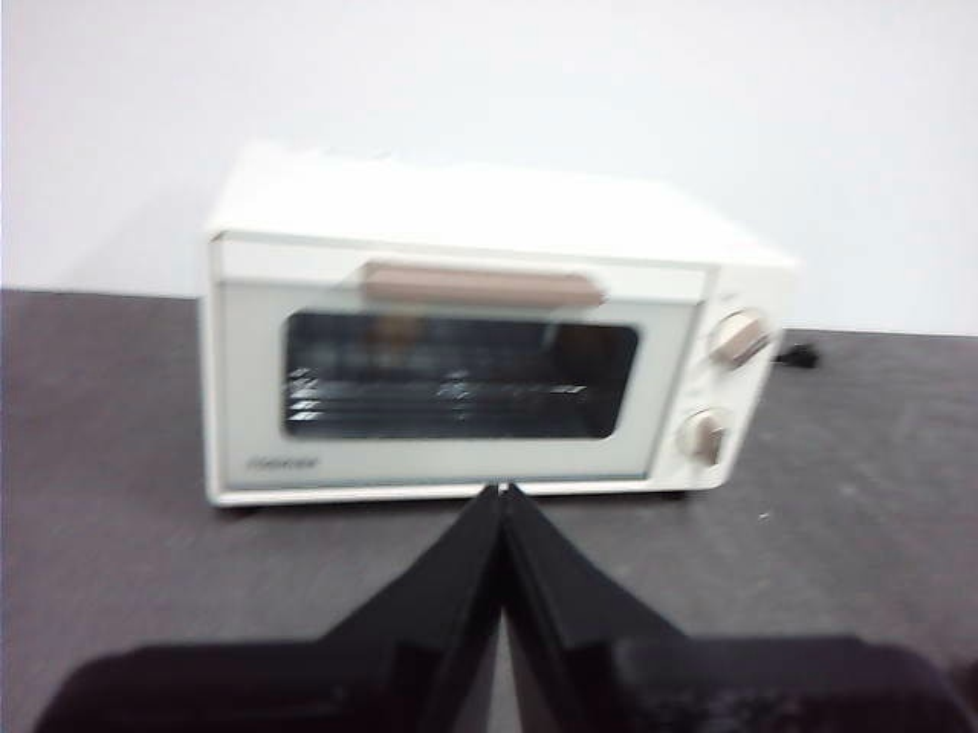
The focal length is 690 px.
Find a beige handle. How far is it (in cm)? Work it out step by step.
Position in the image: (388, 281)
Edge pixels: (363, 279), (602, 294)
Span in the image = √((602 − 363)² + (294 − 279)²) = 239 px
Real span ≈ 13.0 cm
Depth = focal length × real span / span in the image = 690 × 13.0 / 239 = 37.5 cm
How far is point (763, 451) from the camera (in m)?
0.641
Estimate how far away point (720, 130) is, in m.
0.795
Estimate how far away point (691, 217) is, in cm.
50.6
